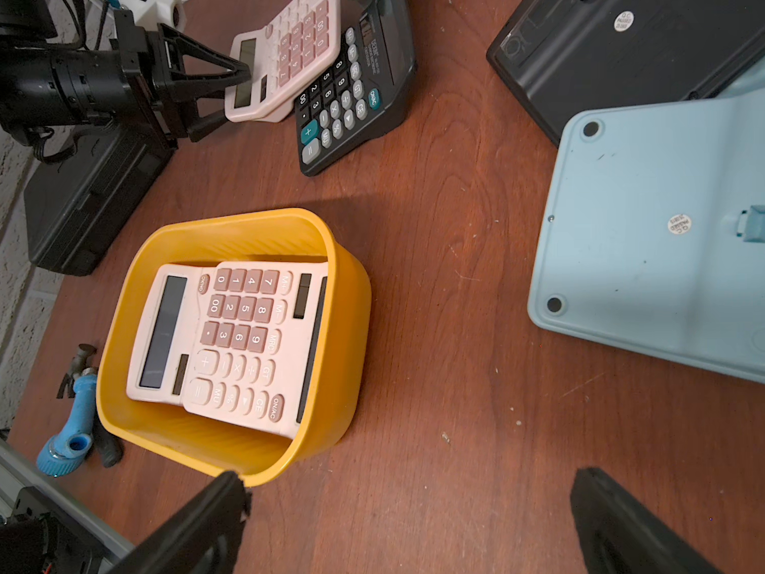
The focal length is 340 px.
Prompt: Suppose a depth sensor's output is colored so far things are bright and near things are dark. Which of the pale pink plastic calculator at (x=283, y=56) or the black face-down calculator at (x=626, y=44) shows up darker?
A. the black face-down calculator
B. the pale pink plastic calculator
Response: A

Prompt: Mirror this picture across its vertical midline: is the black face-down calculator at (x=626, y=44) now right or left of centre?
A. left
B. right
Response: A

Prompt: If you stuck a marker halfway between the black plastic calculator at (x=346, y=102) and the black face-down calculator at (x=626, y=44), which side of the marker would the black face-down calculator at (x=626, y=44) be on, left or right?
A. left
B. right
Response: B

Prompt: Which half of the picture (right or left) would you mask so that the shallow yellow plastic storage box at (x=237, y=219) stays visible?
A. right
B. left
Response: A

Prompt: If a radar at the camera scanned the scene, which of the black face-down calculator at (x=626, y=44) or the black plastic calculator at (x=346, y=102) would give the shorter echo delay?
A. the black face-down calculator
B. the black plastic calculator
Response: A

